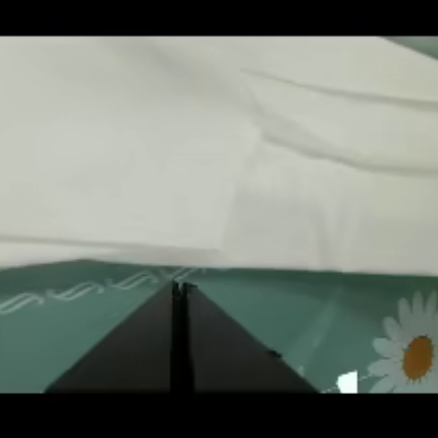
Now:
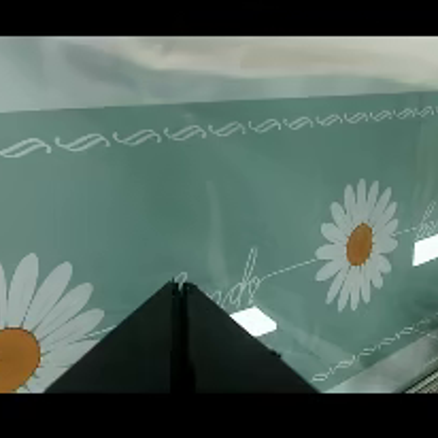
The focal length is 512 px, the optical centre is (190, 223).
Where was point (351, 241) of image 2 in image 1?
[408, 354]
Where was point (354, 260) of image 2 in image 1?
[411, 374]
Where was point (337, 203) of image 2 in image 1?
[390, 317]
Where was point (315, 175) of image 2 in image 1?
[365, 291]
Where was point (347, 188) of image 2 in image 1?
[401, 300]
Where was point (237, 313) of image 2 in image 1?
hidden
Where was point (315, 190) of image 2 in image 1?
[365, 306]
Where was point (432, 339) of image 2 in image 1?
out of view
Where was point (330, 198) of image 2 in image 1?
[382, 313]
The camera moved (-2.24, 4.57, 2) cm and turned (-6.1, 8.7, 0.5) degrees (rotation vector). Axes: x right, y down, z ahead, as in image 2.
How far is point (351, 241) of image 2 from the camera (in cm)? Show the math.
Same point in image 1: (408, 354)
Lens distortion: small
Corrected for the turn = (408, 354) rotated by (6.1, -8.7, -0.5) degrees = (318, 291)
Disparity in y = 291 - 241 = 50 px
Pixels from centre = 291 - 223 = 68 px
Depth = (focal length * move down - pixels from centre * move ahead) / disparity = (512 * 4.57 - 68 * 2) / 50 = (2339.84 - 136) / 50 = 2203.84 / 50 = 44.1 cm
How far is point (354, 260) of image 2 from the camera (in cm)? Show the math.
Same point in image 1: (411, 374)
Lens distortion: small
Corrected for the turn = (411, 374) rotated by (6.1, -8.7, -0.5) degrees = (321, 309)
Disparity in y = 309 - 260 = 49 px
Pixels from centre = 309 - 223 = 86 px
Depth = (focal length * move down - pixels from centre * move ahead) / disparity = (512 * 4.57 - 86 * 2) / 49 = (2339.84 - 172) / 49 = 2167.84 / 49 = 44.2 cm
